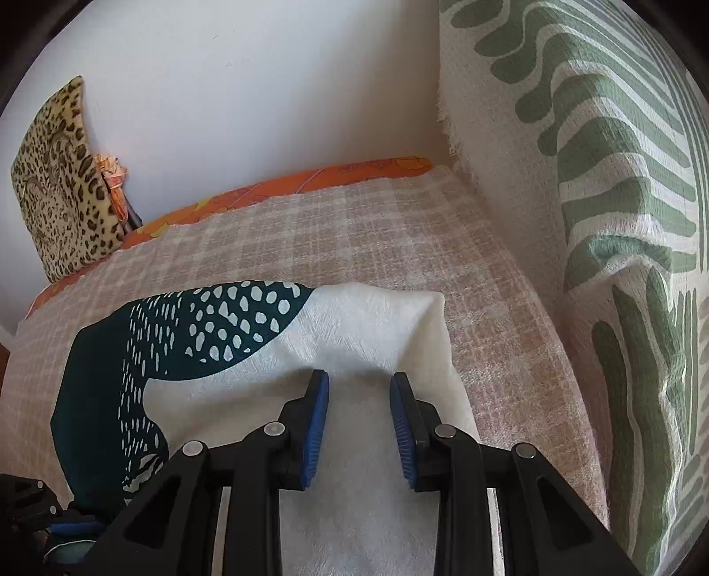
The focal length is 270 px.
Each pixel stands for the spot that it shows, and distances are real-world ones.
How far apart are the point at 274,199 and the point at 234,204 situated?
0.209 feet

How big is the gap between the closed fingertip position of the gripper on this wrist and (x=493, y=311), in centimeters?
9.7

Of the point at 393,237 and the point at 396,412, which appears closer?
the point at 396,412

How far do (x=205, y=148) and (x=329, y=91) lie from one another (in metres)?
0.206

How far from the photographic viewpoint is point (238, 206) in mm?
281

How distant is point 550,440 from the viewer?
105mm

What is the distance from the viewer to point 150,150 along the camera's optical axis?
0.944ft

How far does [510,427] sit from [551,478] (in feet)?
0.246

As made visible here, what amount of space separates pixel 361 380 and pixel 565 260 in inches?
7.17

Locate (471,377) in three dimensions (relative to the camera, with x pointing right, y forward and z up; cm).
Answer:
(6.3, 13.8, -3.9)

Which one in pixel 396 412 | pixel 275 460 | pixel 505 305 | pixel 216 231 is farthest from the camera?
pixel 216 231

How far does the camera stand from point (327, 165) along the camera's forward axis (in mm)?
374

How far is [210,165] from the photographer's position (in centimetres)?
34.2

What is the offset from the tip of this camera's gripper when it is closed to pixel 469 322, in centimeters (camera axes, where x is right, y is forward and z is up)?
(6.8, 2.8, 2.7)

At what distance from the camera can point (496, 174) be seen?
224mm

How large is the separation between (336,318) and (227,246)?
171 mm

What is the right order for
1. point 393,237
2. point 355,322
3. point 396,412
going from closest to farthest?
point 396,412, point 355,322, point 393,237

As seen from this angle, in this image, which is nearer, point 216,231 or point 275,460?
point 275,460

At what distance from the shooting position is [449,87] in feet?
0.764

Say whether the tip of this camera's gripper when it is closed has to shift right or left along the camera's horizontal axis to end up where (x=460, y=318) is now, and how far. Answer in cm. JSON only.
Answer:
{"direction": "right", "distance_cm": 6.3}

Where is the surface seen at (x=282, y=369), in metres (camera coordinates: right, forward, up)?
(-0.033, 0.116, -0.028)

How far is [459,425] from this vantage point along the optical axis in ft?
0.322

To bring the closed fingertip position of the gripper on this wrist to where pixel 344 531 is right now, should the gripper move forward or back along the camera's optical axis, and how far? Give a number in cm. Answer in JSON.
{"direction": "back", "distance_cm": 4.6}

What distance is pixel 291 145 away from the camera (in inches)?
13.53

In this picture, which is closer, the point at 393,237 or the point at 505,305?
the point at 505,305

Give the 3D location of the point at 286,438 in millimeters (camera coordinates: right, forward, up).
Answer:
(-21, 72, -39)

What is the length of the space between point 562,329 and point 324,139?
379 millimetres
